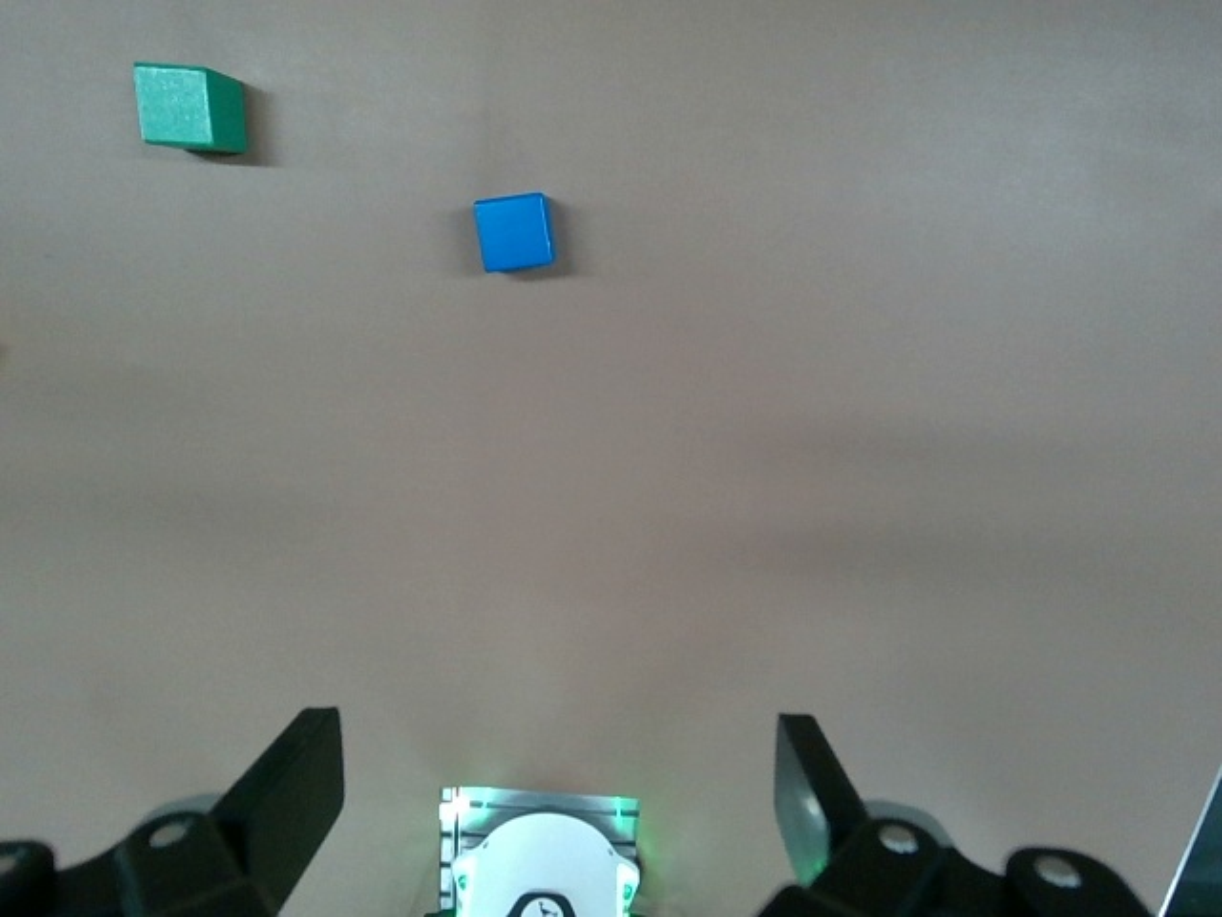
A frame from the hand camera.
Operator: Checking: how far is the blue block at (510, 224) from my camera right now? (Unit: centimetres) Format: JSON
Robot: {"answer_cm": 52.1}
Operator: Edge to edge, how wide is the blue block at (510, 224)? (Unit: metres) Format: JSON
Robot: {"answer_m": 0.052}
